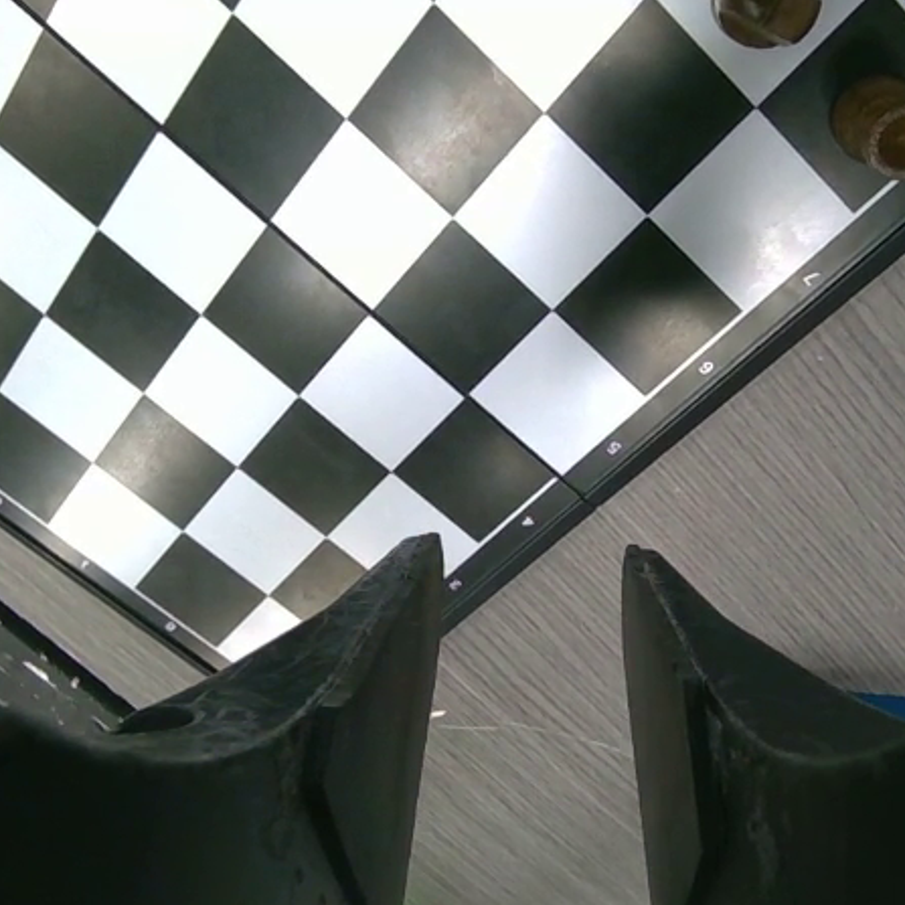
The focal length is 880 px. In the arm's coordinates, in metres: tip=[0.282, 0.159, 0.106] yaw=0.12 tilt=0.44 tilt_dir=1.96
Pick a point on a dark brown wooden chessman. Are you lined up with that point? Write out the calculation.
Dark brown wooden chessman: pixel (768, 31)
Spot straight below the gripper: (572, 392)
Gap right in the picture ≈ 0.036 m
Gap up in the picture ≈ 0.081 m
Picture right, in the arm's axes = (cos(yaw), sin(yaw)) = (cos(0.12), sin(0.12)) = (0.993, 0.120)
Picture up, in the arm's axes = (-sin(yaw), cos(yaw)) = (-0.120, 0.993)
Move = gap right * picture right + gap up * picture up = 0.036 * (0.993, 0.120) + 0.081 * (-0.120, 0.993) = (0.026, 0.085) m
Goal = tip + move = (0.282, 0.159) + (0.026, 0.085) = (0.308, 0.244) m
Distance to move = sqrt(0.026^2 + 0.085^2) = 0.089 m
Lined up (within 0.02 m)? 0.089 >= 0.02, so no
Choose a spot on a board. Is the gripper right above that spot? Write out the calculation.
Board: pixel (284, 264)
Spot straight below the gripper: (572, 392)
Gap right in the picture ≈ -0.071 m
Gap up in the picture ≈ 0.031 m
Picture right, in the arm's axes = (cos(yaw), sin(yaw)) = (cos(0.12), sin(0.12)) = (0.993, 0.120)
Picture up, in the arm's axes = (-sin(yaw), cos(yaw)) = (-0.120, 0.993)
Move = gap right * picture right + gap up * picture up = -0.071 * (0.993, 0.120) + 0.031 * (-0.120, 0.993) = (-0.074, 0.022) m
Goal = tip + move = (0.282, 0.159) + (-0.074, 0.022) = (0.208, 0.181) m
Distance to move = sqrt((-0.074)^2 + 0.022^2) = 0.077 m
Lined up (within 0.02 m)? 0.077 >= 0.02, so no
